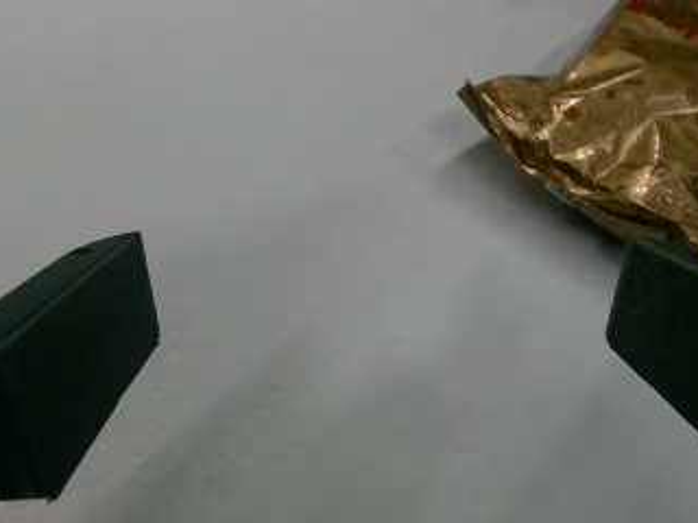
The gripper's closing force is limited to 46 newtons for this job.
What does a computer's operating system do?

It manages the computer's hardware and lets other programs run on it.

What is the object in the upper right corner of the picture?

It is a shiny, crinkled gold foil packet.

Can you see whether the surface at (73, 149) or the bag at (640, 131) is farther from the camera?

surface at (73, 149)

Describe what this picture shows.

Two dark gripper fingers reach in from the sides over a pale, plain surface, with a crinkled gold packet lying at the upper right.

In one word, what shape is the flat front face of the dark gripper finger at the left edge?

Quadrilateral

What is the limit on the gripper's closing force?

46 newtons

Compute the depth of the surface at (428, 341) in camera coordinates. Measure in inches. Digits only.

5.3

